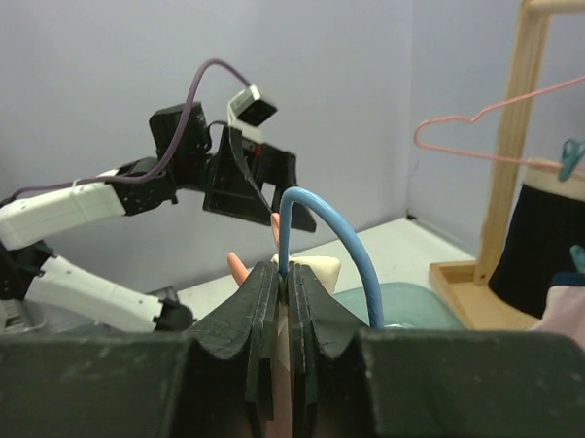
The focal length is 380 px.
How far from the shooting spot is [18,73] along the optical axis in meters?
0.640

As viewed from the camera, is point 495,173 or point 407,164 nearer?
point 495,173

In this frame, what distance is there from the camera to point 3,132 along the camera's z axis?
26.07 inches

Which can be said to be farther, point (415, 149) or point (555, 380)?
point (415, 149)

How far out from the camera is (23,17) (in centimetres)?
61.5

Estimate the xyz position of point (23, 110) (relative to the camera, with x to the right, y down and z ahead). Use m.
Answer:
(-0.478, -0.194, 0.662)

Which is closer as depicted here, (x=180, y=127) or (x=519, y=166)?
(x=180, y=127)

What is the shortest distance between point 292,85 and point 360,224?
1.502ft

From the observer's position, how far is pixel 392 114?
104.5cm

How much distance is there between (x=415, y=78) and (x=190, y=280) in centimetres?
78.8

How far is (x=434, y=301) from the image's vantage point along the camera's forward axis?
2.391 feet

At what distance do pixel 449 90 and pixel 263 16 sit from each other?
0.479 meters

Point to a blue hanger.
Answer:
[346,231]

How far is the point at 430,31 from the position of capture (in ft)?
3.056

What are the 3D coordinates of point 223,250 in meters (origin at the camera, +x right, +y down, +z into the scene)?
(-0.175, 0.078, 0.961)

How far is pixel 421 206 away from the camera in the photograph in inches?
45.34

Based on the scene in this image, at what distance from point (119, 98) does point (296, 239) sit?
0.550m

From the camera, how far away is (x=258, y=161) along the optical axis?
48.5cm
